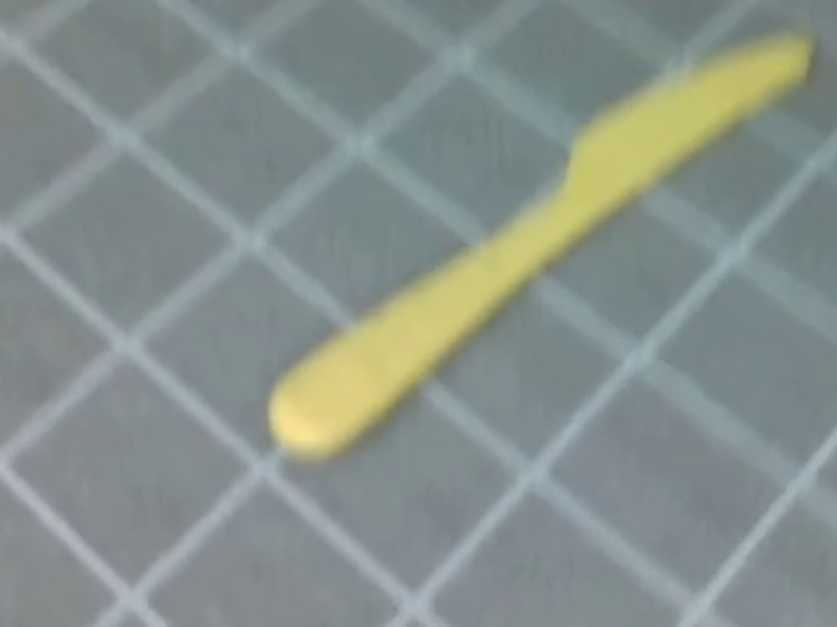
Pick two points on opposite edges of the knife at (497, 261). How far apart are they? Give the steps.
Physical span ≈ 17.8 cm
Edges: (275, 441), (779, 34)
Apparent span = √((779 - 275)² + (441 - 34)²) = 648 px
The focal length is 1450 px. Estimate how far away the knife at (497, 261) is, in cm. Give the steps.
Distance = focal length · physical span / apparent span = 1450 · 17.8 / 648 = 39.8 cm
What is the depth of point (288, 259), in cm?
37.1
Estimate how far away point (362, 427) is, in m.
0.340
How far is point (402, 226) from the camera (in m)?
0.377
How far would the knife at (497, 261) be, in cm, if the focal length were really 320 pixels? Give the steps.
Distance = focal length · physical span / apparent span = 320 · 17.8 / 648 = 8.8 cm
